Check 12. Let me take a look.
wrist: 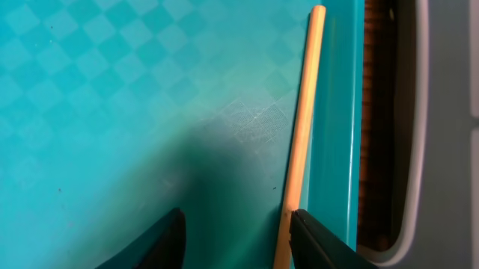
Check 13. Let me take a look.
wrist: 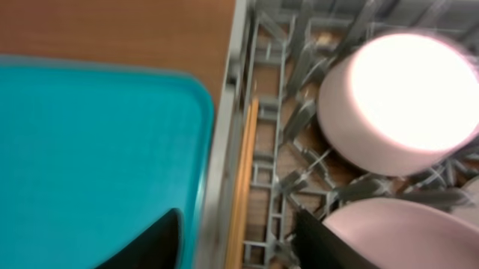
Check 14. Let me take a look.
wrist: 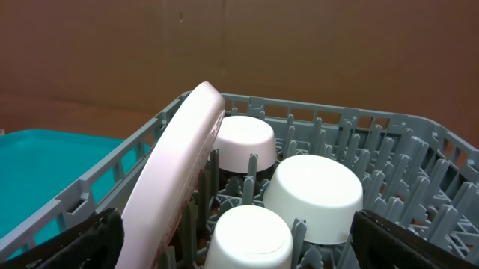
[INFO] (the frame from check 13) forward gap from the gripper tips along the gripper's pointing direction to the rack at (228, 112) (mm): 85
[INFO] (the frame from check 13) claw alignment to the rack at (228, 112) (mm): left: 6, up: 15
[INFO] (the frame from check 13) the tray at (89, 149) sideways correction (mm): left: 164
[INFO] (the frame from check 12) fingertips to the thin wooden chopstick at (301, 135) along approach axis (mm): 32
